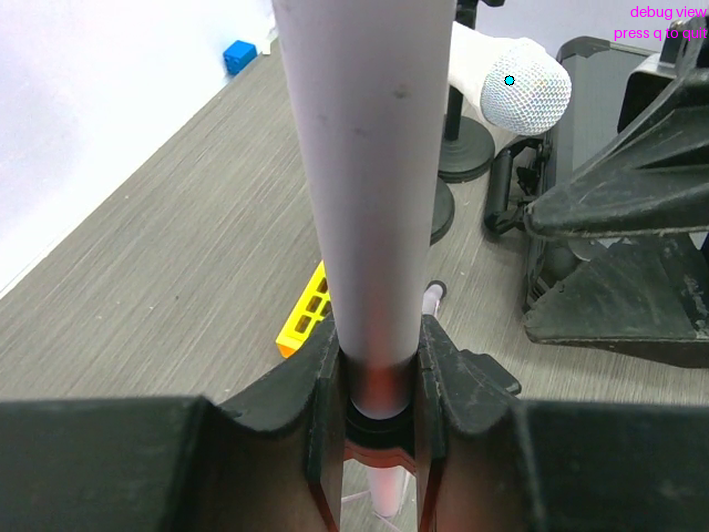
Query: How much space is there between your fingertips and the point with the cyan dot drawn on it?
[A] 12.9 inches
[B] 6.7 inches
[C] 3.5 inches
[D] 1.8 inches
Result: B
